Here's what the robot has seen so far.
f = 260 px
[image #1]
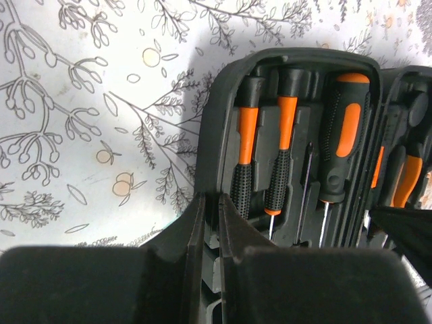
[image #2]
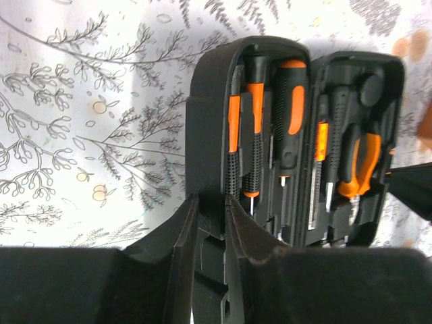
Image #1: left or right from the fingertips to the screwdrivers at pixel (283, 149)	Right
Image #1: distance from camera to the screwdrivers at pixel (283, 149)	161 millimeters
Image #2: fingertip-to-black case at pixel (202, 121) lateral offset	5 millimeters left
